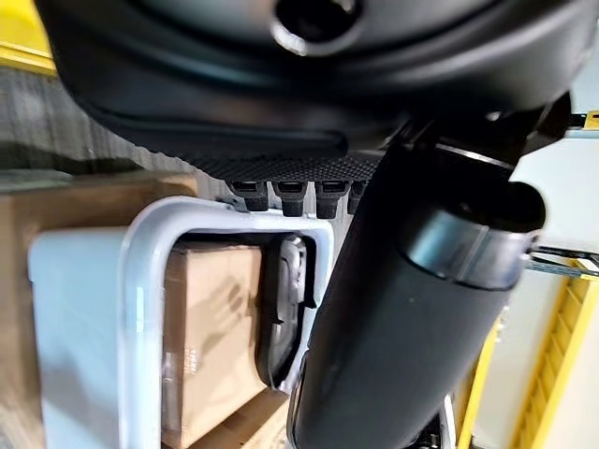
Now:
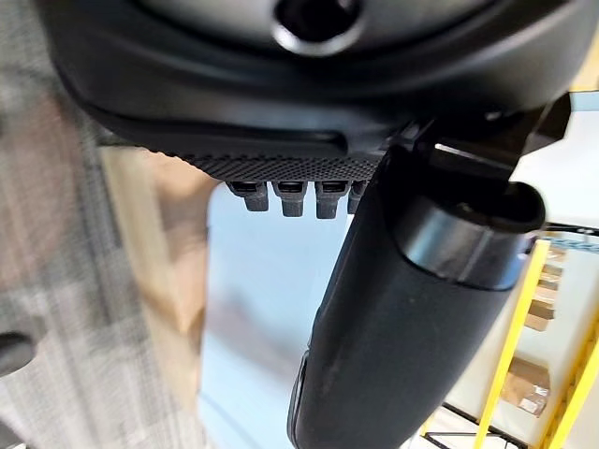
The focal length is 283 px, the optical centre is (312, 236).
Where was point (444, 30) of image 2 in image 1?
on the gripper
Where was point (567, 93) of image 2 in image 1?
on the gripper
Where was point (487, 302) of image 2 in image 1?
on the gripper
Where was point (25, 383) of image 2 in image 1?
out of view
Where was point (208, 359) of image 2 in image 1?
[51, 417]
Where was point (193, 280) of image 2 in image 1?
[26, 331]
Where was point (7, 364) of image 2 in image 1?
out of view
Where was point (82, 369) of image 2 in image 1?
out of view
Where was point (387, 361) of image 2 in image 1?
on the gripper
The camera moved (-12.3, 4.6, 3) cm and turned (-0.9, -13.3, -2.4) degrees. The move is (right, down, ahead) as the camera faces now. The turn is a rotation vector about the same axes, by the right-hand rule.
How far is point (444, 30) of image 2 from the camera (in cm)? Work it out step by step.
Match in image 1: it moves with the camera, so can't triangulate
Depth by eye ~ 3.8 cm
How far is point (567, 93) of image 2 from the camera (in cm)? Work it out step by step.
Match in image 1: it moves with the camera, so can't triangulate
Depth by eye ~ 5.5 cm
